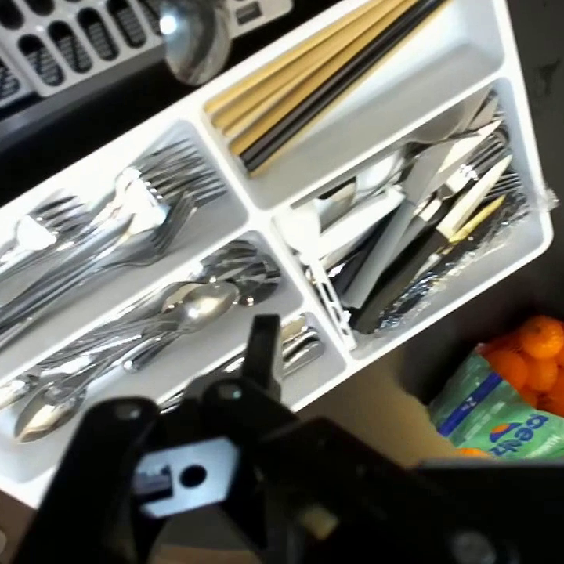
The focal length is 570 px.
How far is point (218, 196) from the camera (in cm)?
41.2
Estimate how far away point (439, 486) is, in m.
0.087
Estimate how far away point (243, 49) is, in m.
0.371
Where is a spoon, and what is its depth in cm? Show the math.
Pixel: (186, 44)
Opposite edges: (164, 43), (230, 43)
Apparent size = 230 - 164 = 66 px
Physical size ≈ 2.9 cm
Depth = focal length * physical size / apparent size = 570 * 2.9 / 66 = 25.0 cm
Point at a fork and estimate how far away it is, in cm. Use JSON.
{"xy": [50, 224], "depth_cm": 38.5}
